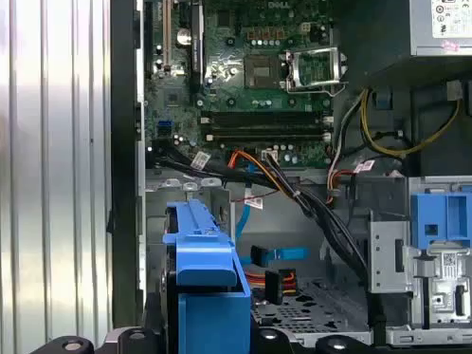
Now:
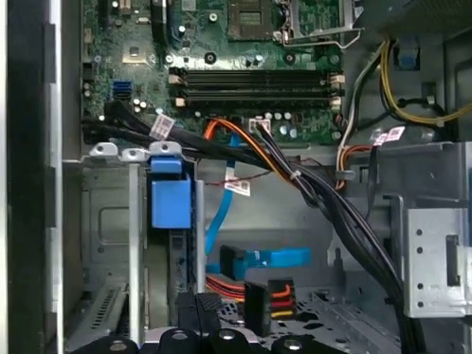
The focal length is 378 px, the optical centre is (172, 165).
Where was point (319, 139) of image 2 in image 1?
[315, 164]
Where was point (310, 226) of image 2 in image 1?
[307, 230]
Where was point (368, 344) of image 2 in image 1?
[347, 314]
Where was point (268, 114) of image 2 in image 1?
[276, 146]
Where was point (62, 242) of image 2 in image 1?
[144, 244]
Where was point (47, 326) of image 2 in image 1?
[137, 298]
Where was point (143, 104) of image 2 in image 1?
[181, 138]
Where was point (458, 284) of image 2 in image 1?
[403, 271]
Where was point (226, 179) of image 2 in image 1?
[246, 197]
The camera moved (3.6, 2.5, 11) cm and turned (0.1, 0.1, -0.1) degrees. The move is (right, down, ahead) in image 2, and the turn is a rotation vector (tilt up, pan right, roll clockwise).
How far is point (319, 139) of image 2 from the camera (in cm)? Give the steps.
Same point in image 1: (315, 164)
Lens distortion: small
Corrected for the turn = (315, 164) rotated by (-0.1, -0.1, 0.1) degrees = (314, 165)
Disparity in y = 165 - 139 = 26 px
Pixels from centre = 165 - 165 = 0 px
Depth = (focal length × move down - pixels from centre × move ahead) / disparity = (378 × 2.5 - 0 × 11) / 26 = (945 - 0) / 26 = 945 / 26 = 36.3 cm
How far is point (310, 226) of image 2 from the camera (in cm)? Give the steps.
Same point in image 1: (307, 230)
Lens distortion: small
Corrected for the turn = (307, 230) rotated by (-0.1, -0.1, 0.1) degrees = (306, 231)
Disparity in y = 231 - 226 = 5 px, too small to triangulate
Depth ≈ 37.0 cm
